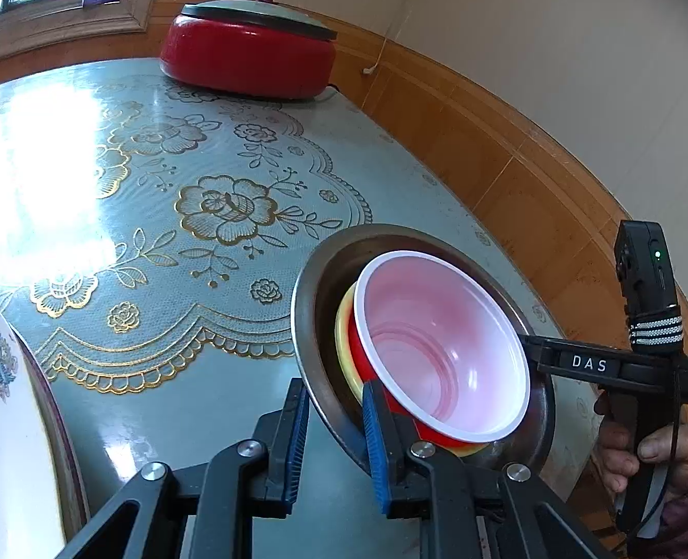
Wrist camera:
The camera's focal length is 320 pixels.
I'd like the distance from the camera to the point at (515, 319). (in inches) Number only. 7.9
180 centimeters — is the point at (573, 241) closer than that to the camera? yes
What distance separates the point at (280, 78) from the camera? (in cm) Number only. 42.7
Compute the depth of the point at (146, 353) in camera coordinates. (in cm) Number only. 14.6
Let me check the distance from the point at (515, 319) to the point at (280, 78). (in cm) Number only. 47.2
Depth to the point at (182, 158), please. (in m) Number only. 0.271
